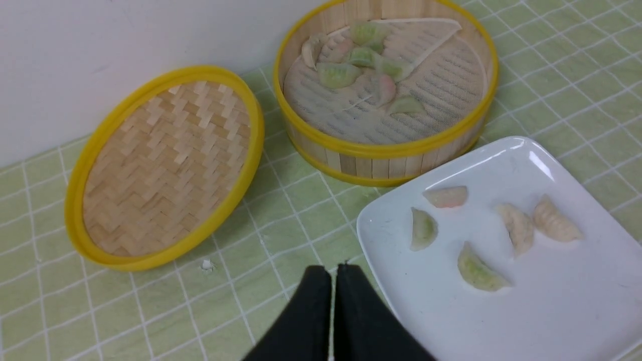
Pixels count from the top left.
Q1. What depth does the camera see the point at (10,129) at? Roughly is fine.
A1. 56cm from the camera.

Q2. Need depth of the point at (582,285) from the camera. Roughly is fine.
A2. Its depth is about 44cm.

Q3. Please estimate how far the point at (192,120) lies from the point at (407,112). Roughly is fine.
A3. My estimate is 26cm.

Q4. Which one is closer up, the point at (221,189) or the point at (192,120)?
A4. That's the point at (221,189).

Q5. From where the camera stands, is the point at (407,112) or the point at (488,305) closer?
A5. The nearer one is the point at (488,305).

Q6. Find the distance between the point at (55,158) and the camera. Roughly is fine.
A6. I'd estimate 60cm.

